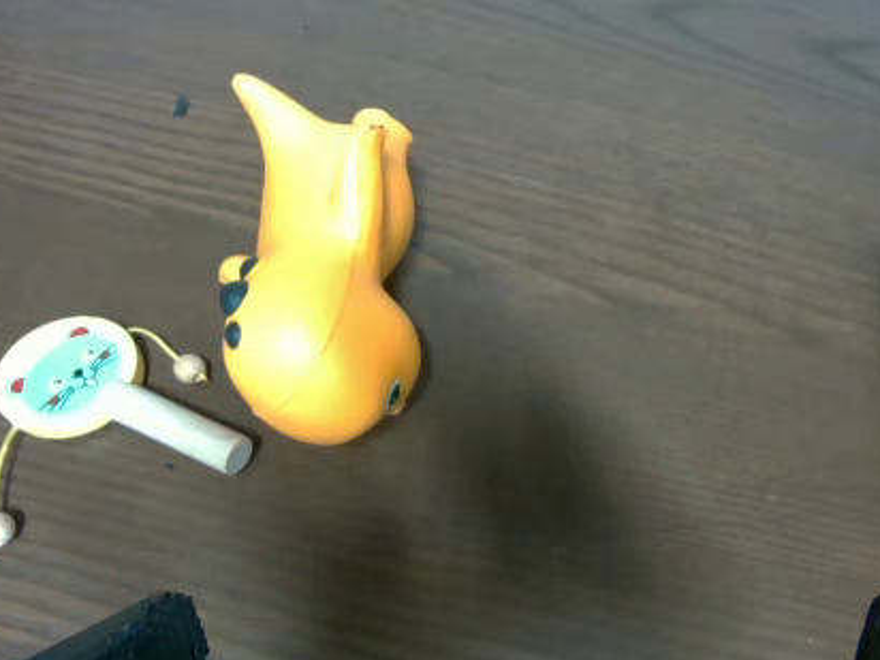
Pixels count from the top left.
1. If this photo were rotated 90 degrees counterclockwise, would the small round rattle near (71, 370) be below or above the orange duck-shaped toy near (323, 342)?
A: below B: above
A
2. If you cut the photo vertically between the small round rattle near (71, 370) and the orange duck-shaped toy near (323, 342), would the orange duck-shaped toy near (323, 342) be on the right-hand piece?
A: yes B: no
A
